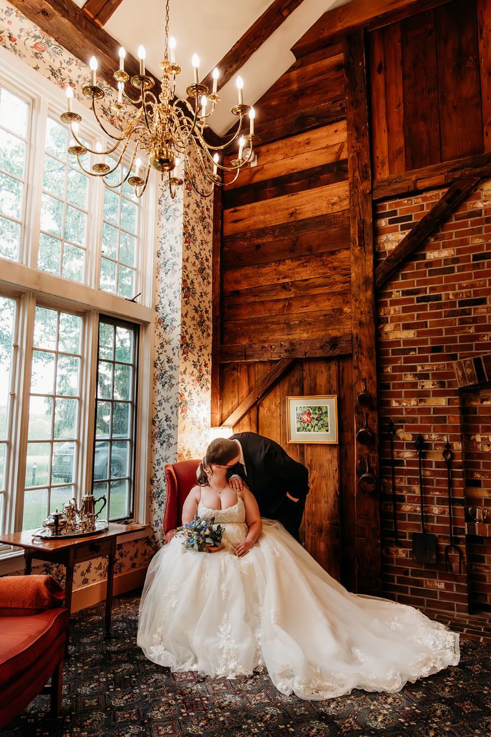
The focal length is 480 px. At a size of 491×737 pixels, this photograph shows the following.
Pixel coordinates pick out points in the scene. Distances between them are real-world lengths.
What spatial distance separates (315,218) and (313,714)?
13.2 feet

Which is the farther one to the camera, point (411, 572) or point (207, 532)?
point (411, 572)

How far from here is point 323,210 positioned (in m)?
4.74

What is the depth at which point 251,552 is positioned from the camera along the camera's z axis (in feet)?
10.3

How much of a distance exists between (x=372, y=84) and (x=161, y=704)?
509 centimetres

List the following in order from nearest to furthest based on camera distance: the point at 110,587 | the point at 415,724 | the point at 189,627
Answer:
the point at 415,724
the point at 189,627
the point at 110,587

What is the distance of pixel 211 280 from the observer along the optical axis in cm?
532

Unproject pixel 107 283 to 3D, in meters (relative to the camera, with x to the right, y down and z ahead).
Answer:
(-1.26, -0.78, 4.39)

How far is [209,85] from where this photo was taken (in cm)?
488

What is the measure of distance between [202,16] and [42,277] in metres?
2.81

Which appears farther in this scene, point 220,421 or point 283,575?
point 220,421

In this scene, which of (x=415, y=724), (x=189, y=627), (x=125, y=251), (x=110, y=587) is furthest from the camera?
(x=125, y=251)

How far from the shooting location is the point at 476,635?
3.39 m

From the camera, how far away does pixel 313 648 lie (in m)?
2.68

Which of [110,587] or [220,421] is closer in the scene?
[110,587]

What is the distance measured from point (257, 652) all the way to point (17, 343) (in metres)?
2.64

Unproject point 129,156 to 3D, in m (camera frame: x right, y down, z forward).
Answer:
(-1.15, -2.09, 4.75)

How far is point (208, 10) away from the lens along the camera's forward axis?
14.1 ft

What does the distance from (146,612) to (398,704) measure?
156 centimetres

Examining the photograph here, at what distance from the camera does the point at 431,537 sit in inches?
151

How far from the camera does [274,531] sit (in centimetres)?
342

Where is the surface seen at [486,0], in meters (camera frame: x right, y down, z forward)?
(2.02, -3.08, 4.02)

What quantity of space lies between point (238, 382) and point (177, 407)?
80 cm
